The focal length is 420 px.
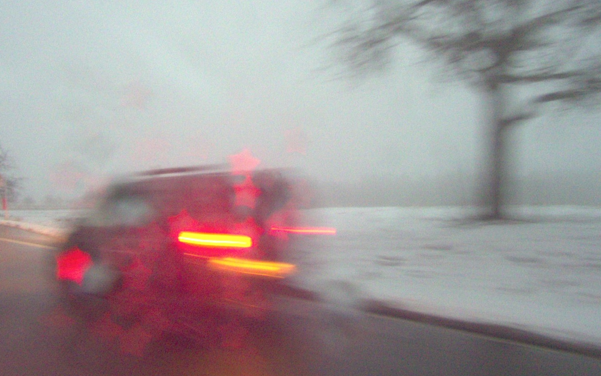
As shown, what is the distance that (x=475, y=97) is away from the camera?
32.3 ft

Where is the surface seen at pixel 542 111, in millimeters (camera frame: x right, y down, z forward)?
(5210, -1613, 9420)

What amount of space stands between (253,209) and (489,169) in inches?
290

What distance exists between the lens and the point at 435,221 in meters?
9.42

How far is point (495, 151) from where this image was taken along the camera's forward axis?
9.43 metres

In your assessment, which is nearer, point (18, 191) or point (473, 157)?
point (473, 157)

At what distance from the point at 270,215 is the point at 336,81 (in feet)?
6.16

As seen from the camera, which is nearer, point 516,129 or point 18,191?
point 516,129

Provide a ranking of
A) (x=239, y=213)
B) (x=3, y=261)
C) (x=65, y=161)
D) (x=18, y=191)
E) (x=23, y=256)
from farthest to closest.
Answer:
(x=18, y=191) → (x=23, y=256) → (x=3, y=261) → (x=239, y=213) → (x=65, y=161)

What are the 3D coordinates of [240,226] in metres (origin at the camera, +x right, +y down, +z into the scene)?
(-0.53, 0.33, 3.66)

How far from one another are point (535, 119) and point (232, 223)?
849 cm

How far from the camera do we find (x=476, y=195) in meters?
9.52

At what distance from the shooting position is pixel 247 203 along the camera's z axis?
368 centimetres

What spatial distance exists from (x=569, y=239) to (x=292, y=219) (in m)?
6.34

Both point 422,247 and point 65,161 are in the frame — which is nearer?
point 65,161

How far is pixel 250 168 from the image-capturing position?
387cm

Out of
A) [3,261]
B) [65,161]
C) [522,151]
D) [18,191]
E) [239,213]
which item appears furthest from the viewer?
[18,191]

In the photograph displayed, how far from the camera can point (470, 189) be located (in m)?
9.34

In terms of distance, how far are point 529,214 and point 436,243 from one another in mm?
2489

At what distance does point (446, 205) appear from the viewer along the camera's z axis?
9576 mm

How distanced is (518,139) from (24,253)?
13.4 m

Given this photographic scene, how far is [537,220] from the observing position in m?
9.18

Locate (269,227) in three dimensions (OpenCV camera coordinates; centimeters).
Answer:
(-28, 34, 361)
